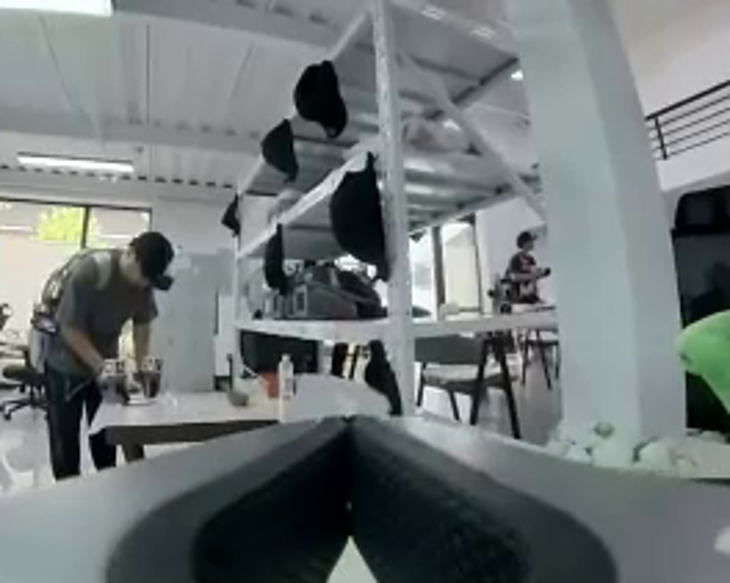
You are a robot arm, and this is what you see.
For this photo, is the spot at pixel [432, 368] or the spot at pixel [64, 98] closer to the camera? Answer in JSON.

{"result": "spot at pixel [432, 368]"}

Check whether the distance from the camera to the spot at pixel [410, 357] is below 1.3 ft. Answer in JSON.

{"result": false}

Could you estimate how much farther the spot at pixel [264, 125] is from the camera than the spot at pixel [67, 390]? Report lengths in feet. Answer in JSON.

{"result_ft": 7.1}

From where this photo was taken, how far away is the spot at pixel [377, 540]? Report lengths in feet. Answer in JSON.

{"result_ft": 0.4}

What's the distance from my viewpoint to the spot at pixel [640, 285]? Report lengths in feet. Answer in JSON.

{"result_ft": 2.8}

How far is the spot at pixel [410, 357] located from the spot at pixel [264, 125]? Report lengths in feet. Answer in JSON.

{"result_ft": 12.2}

